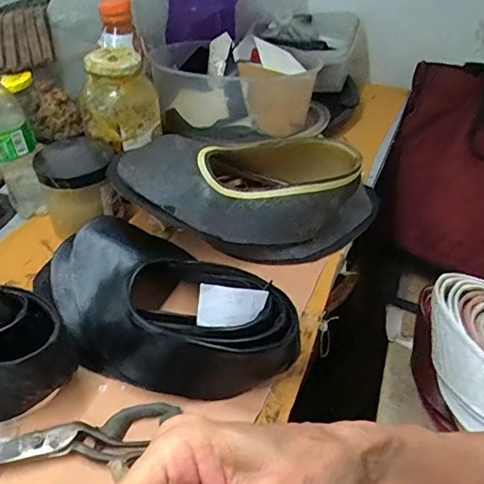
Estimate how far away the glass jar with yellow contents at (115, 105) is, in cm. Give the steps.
Edges: (122, 47), (122, 150)
Physical size ≈ 12.2 cm
Apparent size = 150 - 47 = 103 px
Focal length ≈ 510 px
Depth = focal length × physical size / apparent size = 510 × 12.2 / 103 = 60.4 cm
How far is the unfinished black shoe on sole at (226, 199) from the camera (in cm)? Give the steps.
Edges: (122, 195), (378, 200)
Physical size ≈ 29.6 cm
Apparent size = √((378 - 122)² + (200 - 195)²) = 256 px
Depth = focal length × physical size / apparent size = 510 × 29.6 / 256 = 59.0 cm
